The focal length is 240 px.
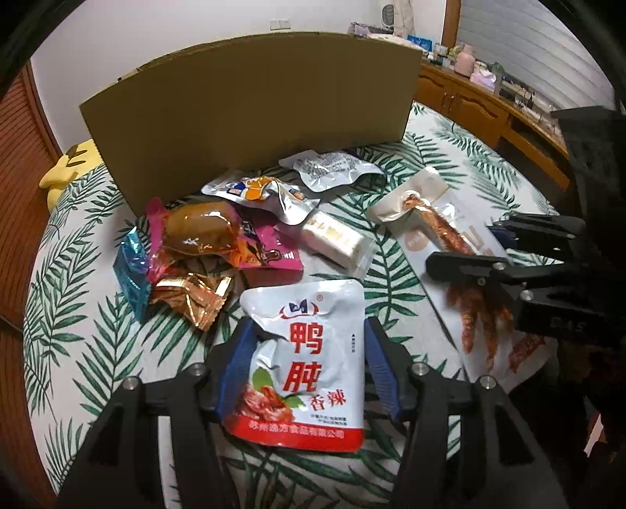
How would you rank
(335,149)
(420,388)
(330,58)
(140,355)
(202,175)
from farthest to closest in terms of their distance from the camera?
(335,149) > (202,175) > (330,58) > (140,355) > (420,388)

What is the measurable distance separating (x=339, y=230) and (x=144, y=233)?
0.162 metres

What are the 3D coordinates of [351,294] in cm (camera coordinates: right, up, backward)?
(2.1, -1.8, -12.4)

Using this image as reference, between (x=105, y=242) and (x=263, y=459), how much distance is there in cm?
22.1

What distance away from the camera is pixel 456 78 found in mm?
897

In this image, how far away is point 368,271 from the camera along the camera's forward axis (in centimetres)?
15.3

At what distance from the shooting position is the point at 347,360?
0.363 ft

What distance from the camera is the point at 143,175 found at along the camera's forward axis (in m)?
0.153

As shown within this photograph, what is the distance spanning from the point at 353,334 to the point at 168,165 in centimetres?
18.4

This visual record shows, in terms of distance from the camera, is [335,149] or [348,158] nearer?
[348,158]

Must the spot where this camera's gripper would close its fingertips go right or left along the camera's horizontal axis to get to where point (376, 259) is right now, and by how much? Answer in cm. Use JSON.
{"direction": "right", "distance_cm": 4.5}

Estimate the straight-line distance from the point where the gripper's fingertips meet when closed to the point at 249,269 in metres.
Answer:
0.047

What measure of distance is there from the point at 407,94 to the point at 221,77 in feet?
0.623

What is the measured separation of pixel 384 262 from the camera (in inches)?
6.21

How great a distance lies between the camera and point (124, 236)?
16.8 centimetres

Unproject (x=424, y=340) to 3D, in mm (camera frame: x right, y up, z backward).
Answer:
(68, -48, -127)

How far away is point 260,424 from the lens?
0.278 feet

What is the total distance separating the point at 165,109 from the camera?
122 millimetres

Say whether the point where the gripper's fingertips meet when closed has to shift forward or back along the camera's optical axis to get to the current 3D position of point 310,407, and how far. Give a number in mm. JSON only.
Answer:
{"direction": "back", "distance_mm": 34}

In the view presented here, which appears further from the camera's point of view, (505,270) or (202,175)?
(202,175)

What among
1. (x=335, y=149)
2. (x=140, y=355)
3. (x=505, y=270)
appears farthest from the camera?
(x=335, y=149)

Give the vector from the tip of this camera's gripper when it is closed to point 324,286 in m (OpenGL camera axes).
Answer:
(0.007, 0.021, 0.004)

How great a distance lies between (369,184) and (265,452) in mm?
213

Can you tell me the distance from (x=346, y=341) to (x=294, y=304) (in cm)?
3.3

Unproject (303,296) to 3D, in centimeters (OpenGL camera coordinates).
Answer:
(-0.4, -1.9, -12.5)

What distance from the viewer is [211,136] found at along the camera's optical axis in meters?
0.160

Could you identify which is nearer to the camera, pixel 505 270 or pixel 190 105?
pixel 505 270
